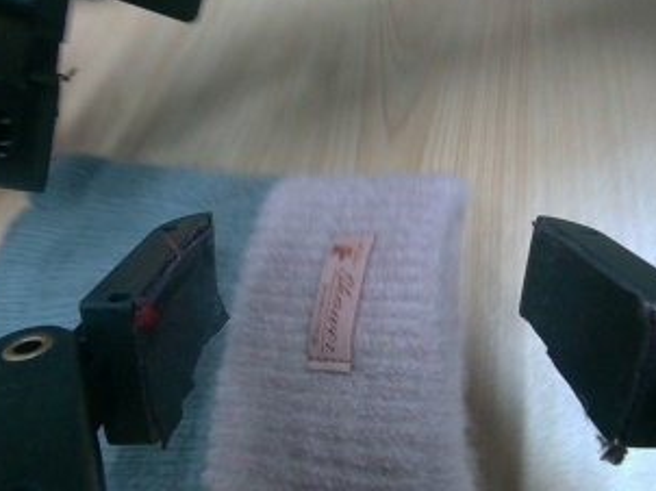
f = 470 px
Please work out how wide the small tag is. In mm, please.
12 millimetres

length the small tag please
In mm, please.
43 millimetres

